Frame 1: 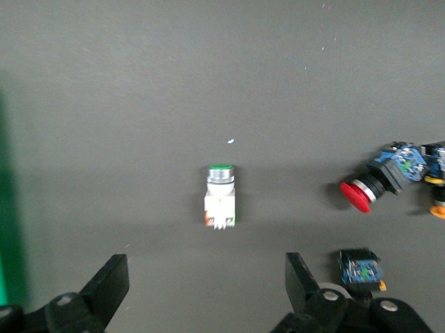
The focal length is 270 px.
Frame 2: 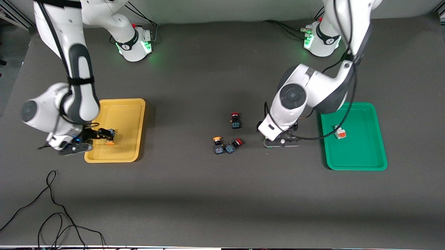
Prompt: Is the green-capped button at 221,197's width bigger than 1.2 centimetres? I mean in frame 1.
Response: yes

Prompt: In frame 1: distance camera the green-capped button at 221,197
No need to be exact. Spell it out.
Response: twenty-seven centimetres

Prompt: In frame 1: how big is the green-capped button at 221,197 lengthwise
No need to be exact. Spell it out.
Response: seven centimetres

